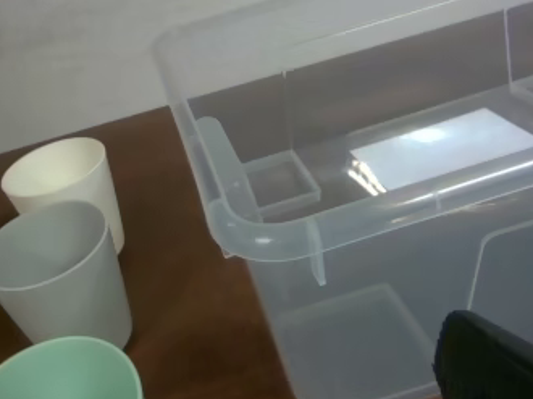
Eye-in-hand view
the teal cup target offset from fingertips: 5.9 cm left / 12.7 cm down / 9.1 cm forward
